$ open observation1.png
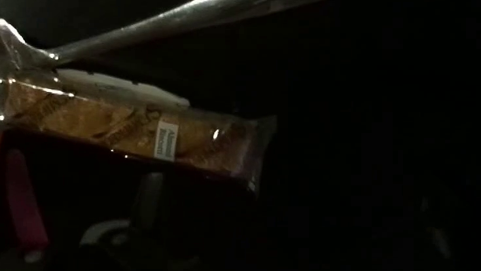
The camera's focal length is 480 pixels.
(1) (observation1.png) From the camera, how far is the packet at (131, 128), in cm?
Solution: 23.5 centimeters or so.
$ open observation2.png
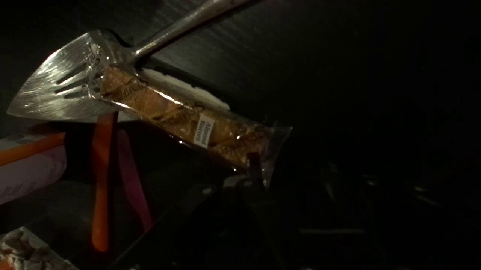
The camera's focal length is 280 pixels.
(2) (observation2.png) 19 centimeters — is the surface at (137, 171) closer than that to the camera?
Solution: nope
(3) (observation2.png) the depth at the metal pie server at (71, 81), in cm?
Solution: 21.2 centimeters or so.
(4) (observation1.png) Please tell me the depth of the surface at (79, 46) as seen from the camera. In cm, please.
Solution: Its depth is about 23.9 centimeters.
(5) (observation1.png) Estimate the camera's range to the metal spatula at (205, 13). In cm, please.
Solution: About 22.0 centimeters from the camera.
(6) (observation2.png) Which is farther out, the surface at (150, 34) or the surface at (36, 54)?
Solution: That's the surface at (36, 54).
